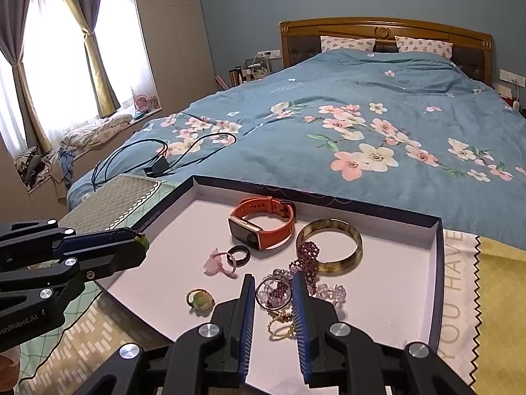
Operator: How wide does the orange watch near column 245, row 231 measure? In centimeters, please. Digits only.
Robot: 6.4
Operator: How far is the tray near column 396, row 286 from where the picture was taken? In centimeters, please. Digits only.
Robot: 19.5
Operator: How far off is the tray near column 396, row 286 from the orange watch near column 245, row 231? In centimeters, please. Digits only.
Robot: 14.6
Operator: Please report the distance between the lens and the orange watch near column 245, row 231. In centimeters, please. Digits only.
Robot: 24.7
